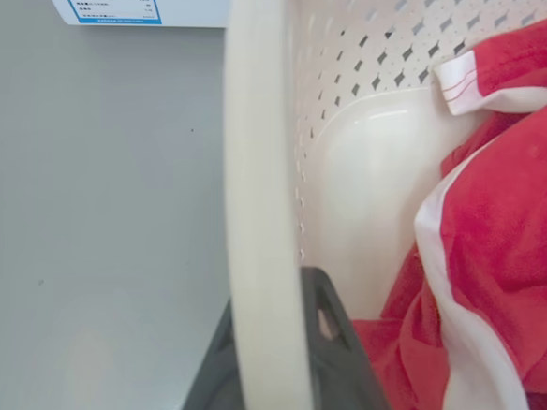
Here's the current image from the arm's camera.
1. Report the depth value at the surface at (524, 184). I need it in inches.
6.4 in
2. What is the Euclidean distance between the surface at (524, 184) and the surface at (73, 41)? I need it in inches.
9.5 in
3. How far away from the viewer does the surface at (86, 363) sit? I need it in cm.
22.5 cm
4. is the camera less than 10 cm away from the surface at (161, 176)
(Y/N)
N
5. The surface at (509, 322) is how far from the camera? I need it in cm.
14.6 cm
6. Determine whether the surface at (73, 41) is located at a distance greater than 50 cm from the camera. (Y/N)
N
